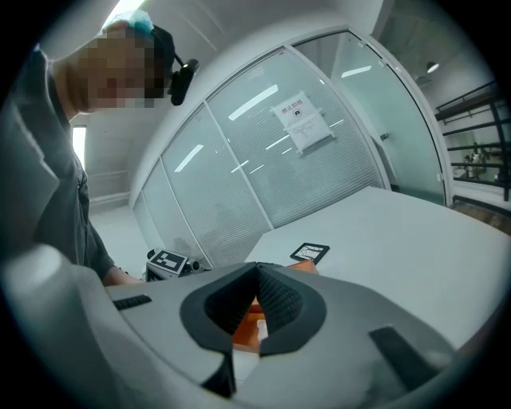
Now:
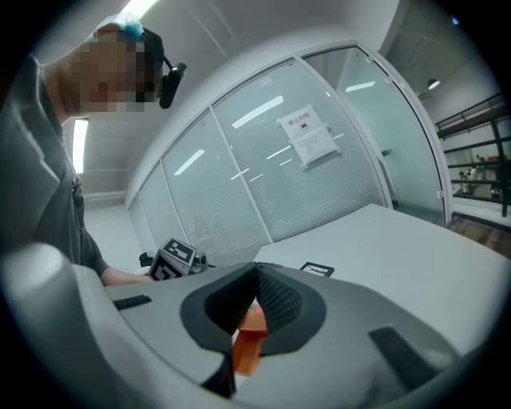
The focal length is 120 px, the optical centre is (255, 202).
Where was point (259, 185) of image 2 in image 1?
[258, 176]
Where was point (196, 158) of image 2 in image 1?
[194, 154]
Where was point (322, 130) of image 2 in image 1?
[315, 116]
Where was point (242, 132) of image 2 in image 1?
[238, 124]
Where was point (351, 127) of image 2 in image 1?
[345, 111]
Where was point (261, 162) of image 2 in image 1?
[259, 153]
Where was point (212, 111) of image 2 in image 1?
[207, 105]
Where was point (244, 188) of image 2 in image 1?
[244, 180]
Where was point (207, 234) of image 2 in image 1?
[210, 226]
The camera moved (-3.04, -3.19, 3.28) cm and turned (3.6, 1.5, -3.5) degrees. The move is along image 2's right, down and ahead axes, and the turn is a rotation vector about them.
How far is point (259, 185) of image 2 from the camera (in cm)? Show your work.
Same point in image 1: (258, 176)
Lens distortion: small
Without the rotation = (258, 176) rotated by (-3.6, -1.5, 3.5) degrees = (256, 184)
Disparity in x = 256 - 259 = -3 px, too small to triangulate
Depth ≈ 107.8 cm
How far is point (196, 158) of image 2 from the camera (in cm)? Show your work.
Same point in image 1: (194, 154)
Lens distortion: too large to triangulate
Depth ≈ 127.8 cm
